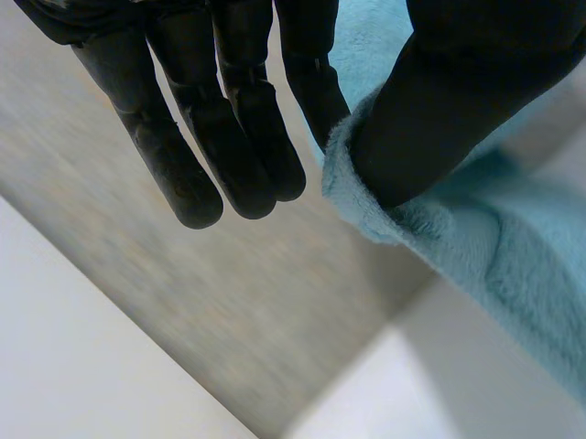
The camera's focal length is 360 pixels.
distance from camera to the point at (232, 312) (inches): 22.9
distance from camera to the point at (198, 272) (inches): 22.7
distance from camera to the point at (59, 207) (inches): 22.0
